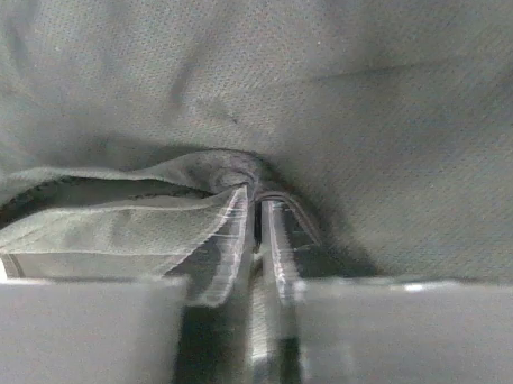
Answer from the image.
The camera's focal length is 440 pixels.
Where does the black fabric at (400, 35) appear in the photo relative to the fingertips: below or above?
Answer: above
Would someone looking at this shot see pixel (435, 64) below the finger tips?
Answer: no
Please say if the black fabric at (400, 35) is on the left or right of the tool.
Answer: right
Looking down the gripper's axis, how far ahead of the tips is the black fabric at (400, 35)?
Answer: 2 cm
